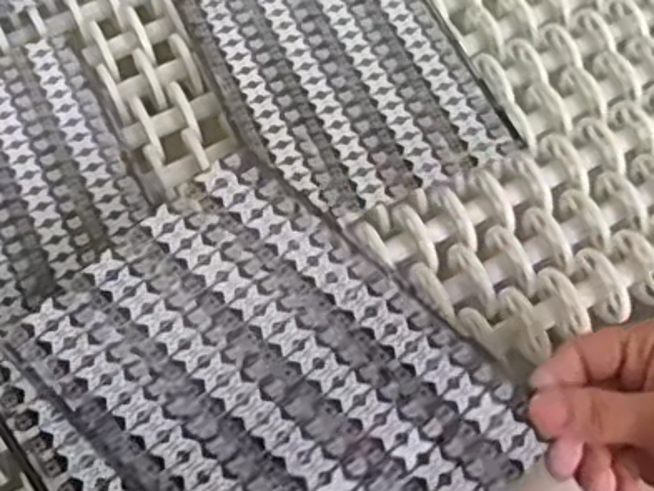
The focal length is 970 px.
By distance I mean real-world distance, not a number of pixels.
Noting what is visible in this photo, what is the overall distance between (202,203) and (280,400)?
10.0 centimetres

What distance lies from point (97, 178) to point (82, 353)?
14.7 centimetres

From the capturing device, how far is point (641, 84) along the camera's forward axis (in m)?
0.573

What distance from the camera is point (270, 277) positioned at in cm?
42.7

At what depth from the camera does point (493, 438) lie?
399 mm

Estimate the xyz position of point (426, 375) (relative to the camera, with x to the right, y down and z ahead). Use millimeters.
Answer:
(42, 55, 409)

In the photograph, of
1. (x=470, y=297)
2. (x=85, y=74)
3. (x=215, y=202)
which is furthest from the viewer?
(x=85, y=74)

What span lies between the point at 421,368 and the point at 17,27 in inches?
14.21

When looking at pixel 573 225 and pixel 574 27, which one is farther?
pixel 574 27

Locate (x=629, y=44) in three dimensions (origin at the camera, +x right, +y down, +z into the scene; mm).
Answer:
(183, -122, 583)

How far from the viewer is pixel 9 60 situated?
572mm

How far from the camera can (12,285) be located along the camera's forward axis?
1.625ft

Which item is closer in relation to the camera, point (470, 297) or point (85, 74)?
point (470, 297)

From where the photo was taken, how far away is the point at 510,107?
0.542 meters

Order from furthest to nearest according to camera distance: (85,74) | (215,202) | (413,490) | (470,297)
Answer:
(85,74) → (470,297) → (215,202) → (413,490)

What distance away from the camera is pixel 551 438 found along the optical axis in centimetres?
39.7

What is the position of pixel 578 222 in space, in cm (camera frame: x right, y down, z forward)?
(13.7, -1.3, 52.6)

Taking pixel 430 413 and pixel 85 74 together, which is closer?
pixel 430 413

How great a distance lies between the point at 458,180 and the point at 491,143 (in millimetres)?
27

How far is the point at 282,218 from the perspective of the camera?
0.440m

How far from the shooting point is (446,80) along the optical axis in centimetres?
55.1

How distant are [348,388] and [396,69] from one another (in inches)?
8.90

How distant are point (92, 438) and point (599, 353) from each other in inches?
8.44
